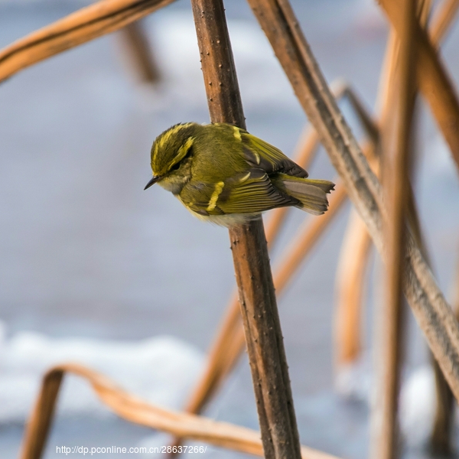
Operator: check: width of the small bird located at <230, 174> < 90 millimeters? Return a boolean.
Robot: true
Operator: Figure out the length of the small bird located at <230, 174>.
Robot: around 88 millimeters
